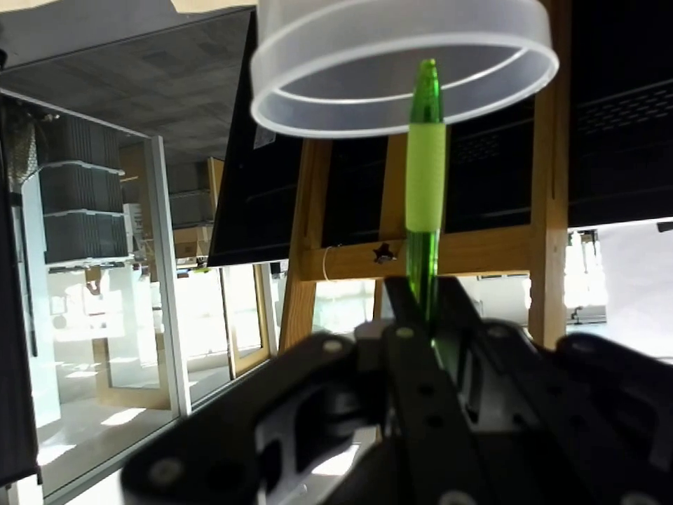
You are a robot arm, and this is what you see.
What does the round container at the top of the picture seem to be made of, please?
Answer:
It seems to be made of translucent plastic.
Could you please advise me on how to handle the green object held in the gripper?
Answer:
Please keep a firm but gentle grip around its middle so that it doesn't slip or tilt.
Distance of the cup at 336,29 relative to the surface at 216,95?
Answer:
3.44 meters.
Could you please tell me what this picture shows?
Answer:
A black gripper holds a green pen upright near a translucent round container, with a wooden frame, dark panels and a bright room with glass partitions behind.
